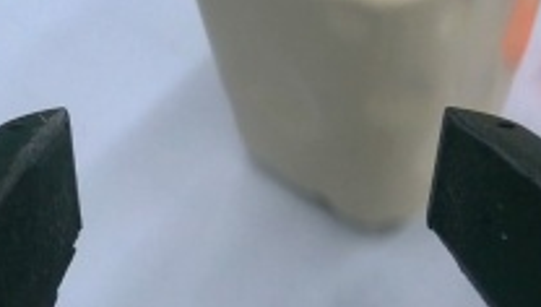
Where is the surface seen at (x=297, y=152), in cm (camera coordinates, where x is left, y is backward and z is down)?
(-0.8, -18.6, 0.0)

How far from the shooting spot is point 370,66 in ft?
0.436

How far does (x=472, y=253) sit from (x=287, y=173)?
0.358ft

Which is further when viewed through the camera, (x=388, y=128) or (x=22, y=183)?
(x=388, y=128)

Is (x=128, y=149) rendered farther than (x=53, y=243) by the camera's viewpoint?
Yes

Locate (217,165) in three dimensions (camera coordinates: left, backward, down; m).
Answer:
(0.022, -0.232, 0.005)

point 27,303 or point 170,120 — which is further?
point 170,120

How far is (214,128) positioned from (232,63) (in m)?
0.075

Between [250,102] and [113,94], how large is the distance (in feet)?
0.351

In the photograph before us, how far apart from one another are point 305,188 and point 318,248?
2.2 centimetres

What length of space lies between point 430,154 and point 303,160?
41 mm

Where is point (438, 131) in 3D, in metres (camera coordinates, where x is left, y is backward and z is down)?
(-0.046, -0.159, -0.006)

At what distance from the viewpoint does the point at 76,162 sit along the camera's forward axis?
9.56 inches

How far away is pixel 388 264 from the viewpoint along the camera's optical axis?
199mm

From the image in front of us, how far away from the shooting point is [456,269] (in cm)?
19.4

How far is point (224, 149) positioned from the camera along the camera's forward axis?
0.777 feet

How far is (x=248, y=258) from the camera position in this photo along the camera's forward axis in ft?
0.677

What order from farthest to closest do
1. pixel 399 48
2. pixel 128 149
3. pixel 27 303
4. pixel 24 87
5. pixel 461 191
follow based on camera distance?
1. pixel 24 87
2. pixel 128 149
3. pixel 399 48
4. pixel 461 191
5. pixel 27 303

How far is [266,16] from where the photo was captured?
14.2 cm

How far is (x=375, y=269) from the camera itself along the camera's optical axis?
0.649 ft

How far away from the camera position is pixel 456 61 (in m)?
0.140

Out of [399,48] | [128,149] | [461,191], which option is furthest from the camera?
[128,149]

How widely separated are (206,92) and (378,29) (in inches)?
5.61
